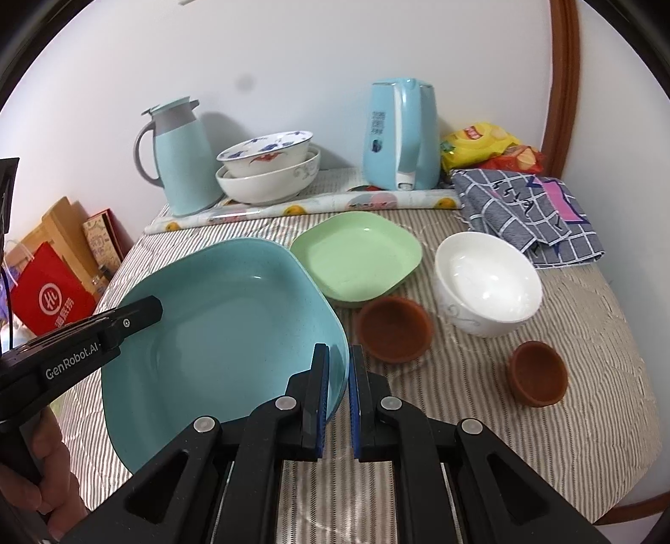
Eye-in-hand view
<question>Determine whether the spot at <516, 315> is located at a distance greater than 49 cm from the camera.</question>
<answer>No</answer>
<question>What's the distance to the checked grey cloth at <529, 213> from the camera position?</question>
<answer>32.9 cm</answer>
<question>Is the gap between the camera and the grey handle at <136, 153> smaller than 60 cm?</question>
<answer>Yes</answer>
